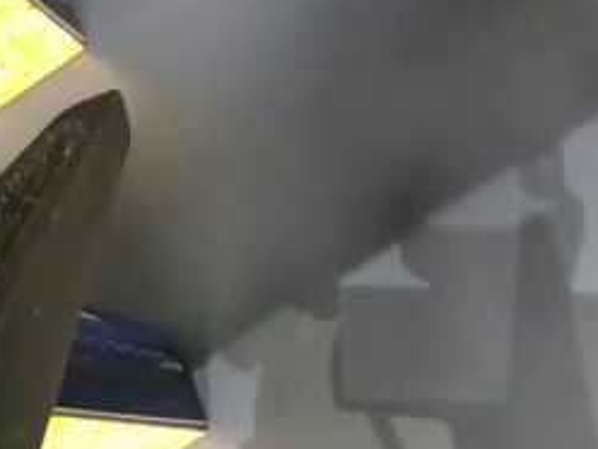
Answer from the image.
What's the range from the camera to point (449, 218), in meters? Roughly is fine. 0.21
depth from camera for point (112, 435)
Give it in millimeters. 190
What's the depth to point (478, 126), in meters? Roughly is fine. 0.21
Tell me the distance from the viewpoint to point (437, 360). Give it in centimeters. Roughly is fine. 20
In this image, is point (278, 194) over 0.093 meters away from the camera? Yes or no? Yes
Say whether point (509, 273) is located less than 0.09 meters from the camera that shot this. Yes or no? No
